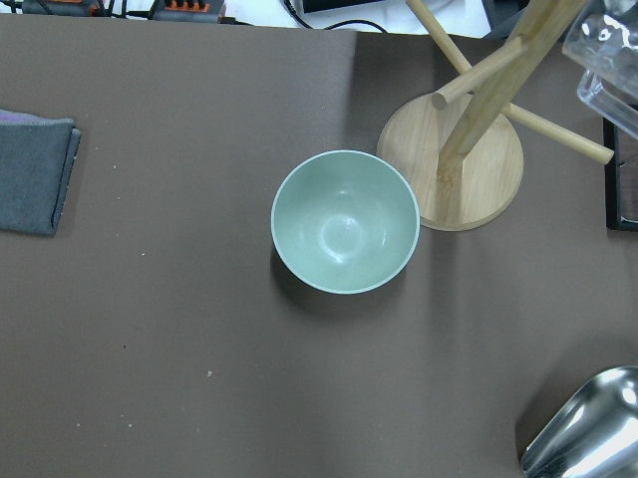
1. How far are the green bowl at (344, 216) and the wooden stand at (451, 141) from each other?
4.8 inches.
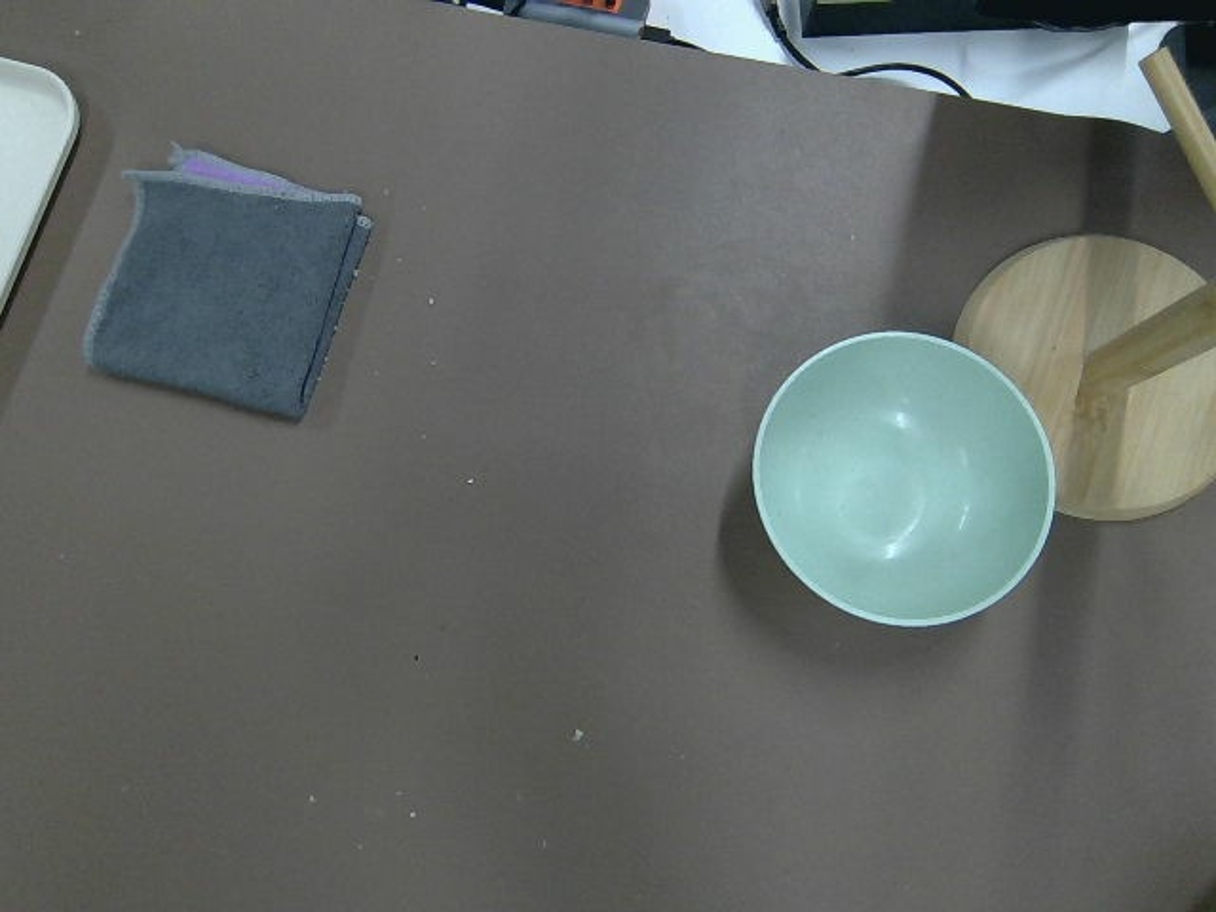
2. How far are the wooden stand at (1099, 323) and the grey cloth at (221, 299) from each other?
18.1 inches.
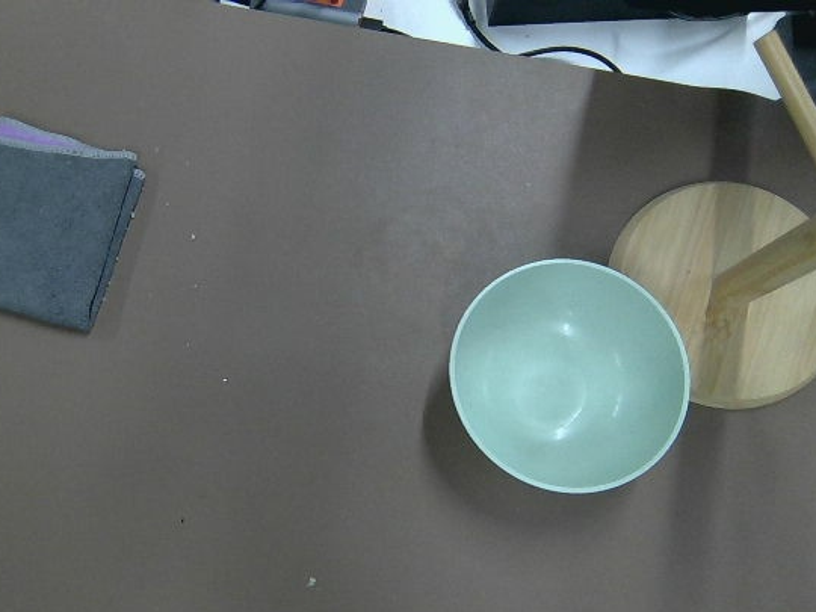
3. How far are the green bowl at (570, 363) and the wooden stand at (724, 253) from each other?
5.0 inches.
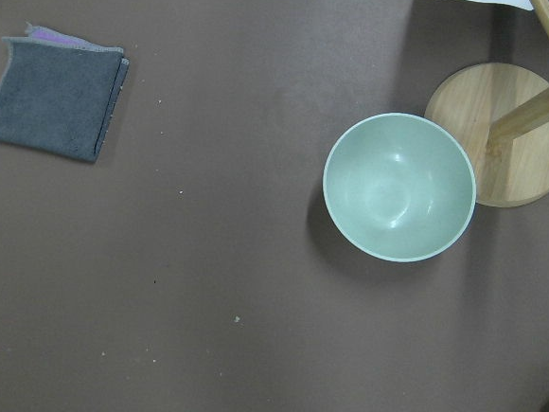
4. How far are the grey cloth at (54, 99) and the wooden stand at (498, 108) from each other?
18.0 inches.
